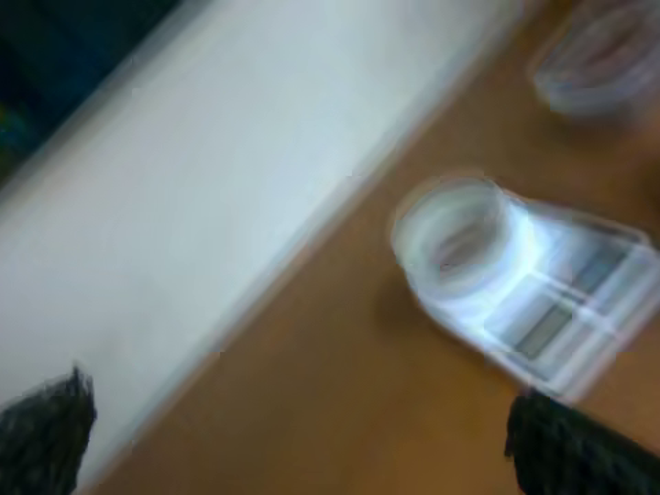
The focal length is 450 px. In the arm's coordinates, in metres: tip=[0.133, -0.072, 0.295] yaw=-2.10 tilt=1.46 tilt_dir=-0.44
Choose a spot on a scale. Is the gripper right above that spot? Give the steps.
Scale: at (556, 310)
Where the gripper would land: below the picture
Gap right in the picture ≈ 0.056 m
Gap up in the picture ≈ 0.233 m
Picture right, in the arm's axes = (cos(yaw), sin(yaw)) = (cos(-2.10), sin(-2.10)) = (-0.505, -0.863)
Picture up, in the arm's axes = (-sin(yaw), cos(yaw)) = (0.863, -0.505)
Move = gap right × picture right + gap up × picture up = 0.056 × (-0.505, -0.863) + 0.233 × (0.863, -0.505) = (0.173, -0.166) m
Target = tip + move = (0.133, -0.072) + (0.173, -0.166) = (0.306, -0.238) m
Distance to move = √(0.173² + (-0.166)²) = 0.240 m
Lined up (within 0.02 m)? 0.240 ≥ 0.02, so no
